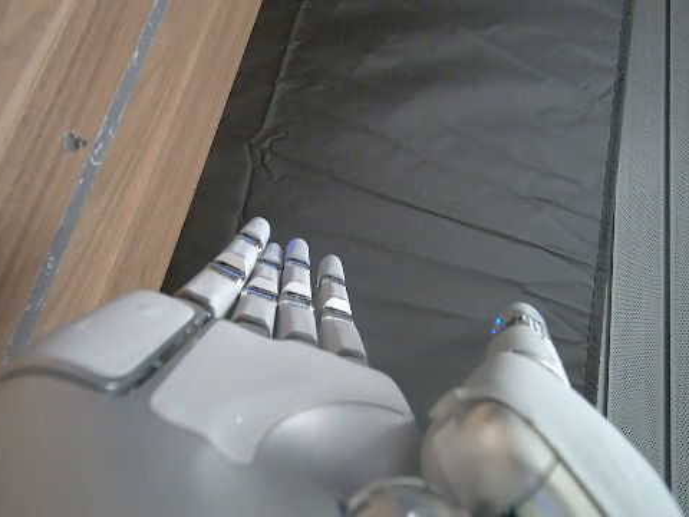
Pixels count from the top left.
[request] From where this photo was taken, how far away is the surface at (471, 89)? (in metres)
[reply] 0.693 metres.
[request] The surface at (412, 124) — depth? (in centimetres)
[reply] 64.2 centimetres.
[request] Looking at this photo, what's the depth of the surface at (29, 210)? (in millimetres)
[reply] 188 millimetres.
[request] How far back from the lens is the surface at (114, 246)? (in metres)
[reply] 0.301 metres.
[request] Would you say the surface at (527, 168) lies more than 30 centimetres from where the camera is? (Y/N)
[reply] Y.
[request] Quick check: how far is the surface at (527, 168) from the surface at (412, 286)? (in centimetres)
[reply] 36.2 centimetres.
